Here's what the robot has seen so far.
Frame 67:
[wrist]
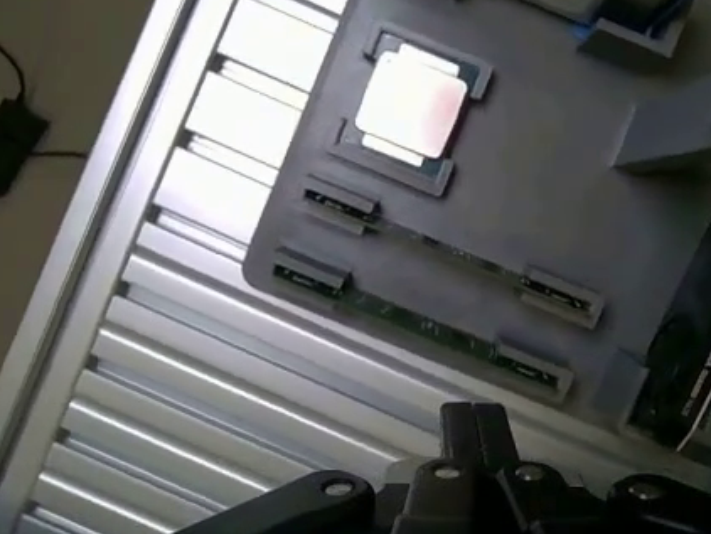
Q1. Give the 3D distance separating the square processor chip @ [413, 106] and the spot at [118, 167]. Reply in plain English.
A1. I get 15.1 centimeters.

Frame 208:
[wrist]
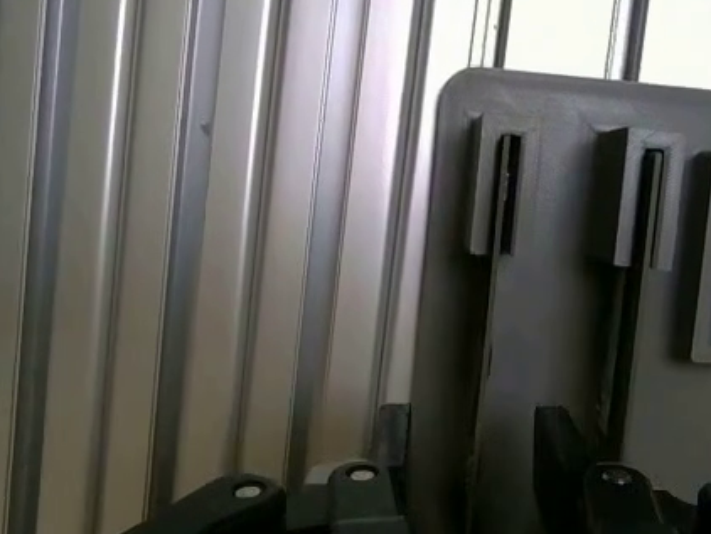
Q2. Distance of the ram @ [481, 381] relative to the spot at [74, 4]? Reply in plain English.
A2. Approximately 15.8 centimeters.

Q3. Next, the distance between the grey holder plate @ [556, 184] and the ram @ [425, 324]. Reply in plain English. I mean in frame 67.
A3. approx 9.1 centimeters

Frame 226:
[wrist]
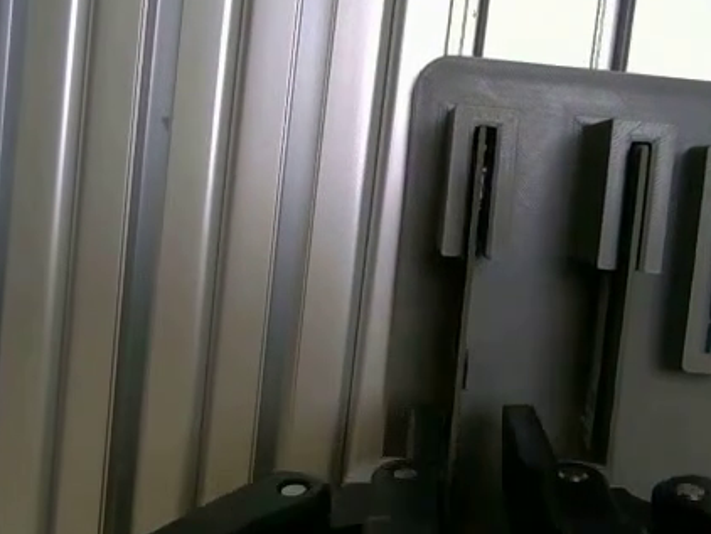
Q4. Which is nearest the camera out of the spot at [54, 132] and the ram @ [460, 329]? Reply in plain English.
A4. The nearer one is the ram @ [460, 329].

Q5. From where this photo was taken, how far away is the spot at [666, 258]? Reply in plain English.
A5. About 17.1 centimeters from the camera.

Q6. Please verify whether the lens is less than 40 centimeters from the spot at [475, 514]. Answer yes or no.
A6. Yes

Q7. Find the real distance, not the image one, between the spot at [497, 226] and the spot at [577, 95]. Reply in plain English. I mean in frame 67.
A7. Straight line: 7.2 centimeters.

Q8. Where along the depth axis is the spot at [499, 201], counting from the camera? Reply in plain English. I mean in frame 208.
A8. About 16.2 centimeters.

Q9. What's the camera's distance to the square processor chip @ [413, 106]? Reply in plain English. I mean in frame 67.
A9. Roughly 29.5 centimeters from the viewpoint.

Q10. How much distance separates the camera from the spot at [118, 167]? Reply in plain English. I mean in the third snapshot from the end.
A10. Depth: 33.8 centimeters.

